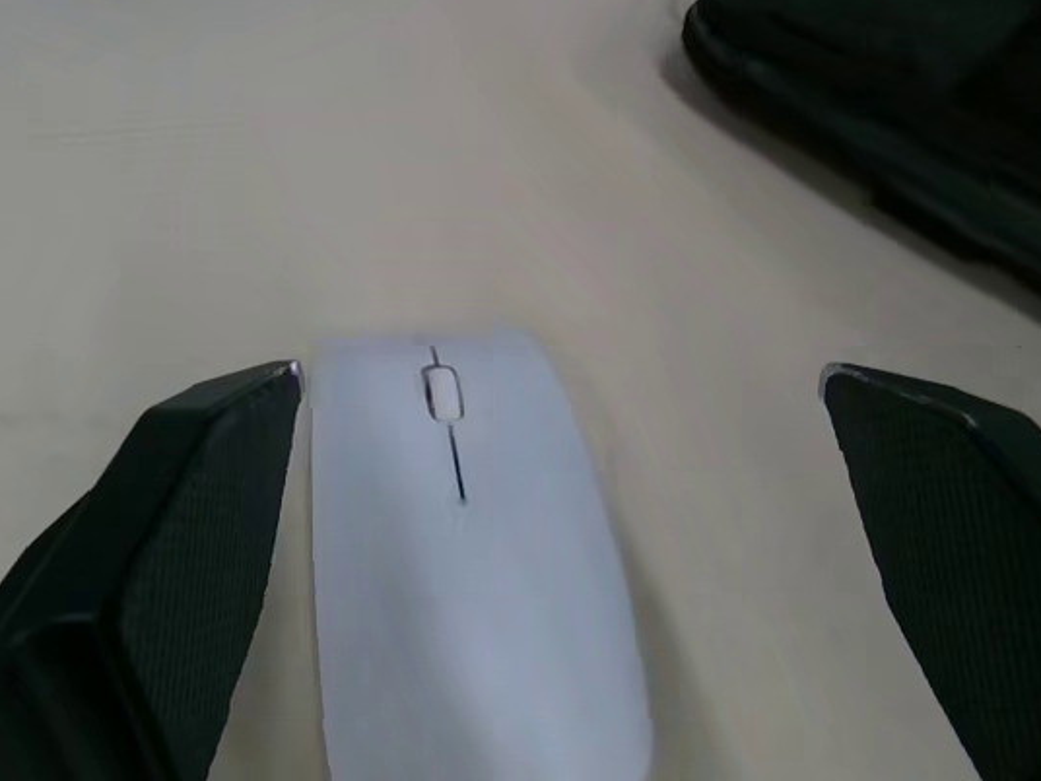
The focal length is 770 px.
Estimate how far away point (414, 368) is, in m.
0.172
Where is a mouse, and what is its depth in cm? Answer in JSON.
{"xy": [469, 570], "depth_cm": 13.8}
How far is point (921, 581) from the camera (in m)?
0.079
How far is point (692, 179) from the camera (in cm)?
25.5
